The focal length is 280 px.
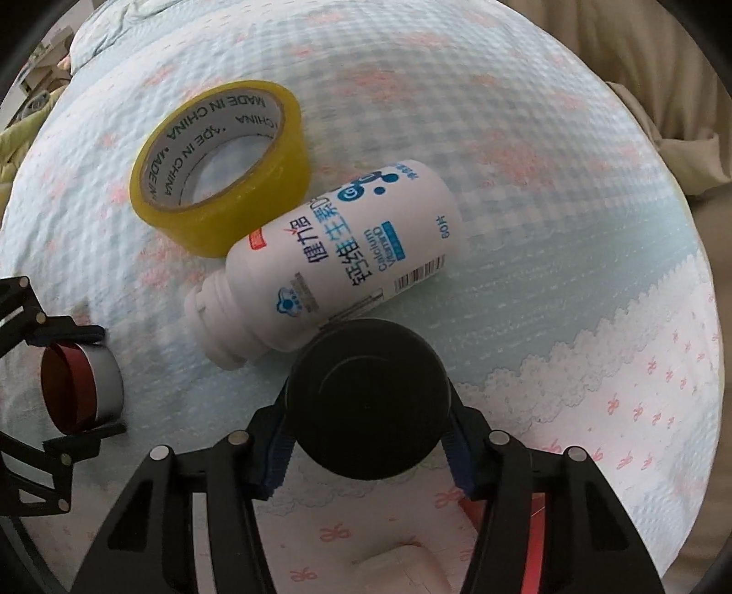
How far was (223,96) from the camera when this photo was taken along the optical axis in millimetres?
102

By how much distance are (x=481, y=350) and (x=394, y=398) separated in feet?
0.164

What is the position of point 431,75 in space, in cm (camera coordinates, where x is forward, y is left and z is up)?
(13.8, -4.4, 15.9)

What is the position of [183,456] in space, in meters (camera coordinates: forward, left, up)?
(0.066, 0.058, -0.047)

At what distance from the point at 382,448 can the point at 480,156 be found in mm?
147

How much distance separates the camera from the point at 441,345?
111 mm

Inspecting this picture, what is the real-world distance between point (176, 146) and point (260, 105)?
0.175ft

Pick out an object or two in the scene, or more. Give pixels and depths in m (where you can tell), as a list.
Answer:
- small white case [403, 567]
- yellow tape roll [220, 165]: 0.125 m
- black-lidded jar [368, 398]: 0.083 m
- white pill bottle [339, 270]

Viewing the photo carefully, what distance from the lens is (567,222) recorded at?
0.125 meters

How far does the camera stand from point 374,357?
0.085 m

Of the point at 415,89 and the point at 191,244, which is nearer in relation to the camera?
the point at 191,244

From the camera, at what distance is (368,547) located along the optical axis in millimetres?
99

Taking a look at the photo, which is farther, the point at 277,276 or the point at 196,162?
the point at 196,162

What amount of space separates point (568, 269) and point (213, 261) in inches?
7.17

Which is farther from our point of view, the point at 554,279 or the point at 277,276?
the point at 554,279

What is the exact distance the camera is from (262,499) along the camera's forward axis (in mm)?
64

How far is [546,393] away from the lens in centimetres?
10.9

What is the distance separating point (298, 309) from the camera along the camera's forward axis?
87mm
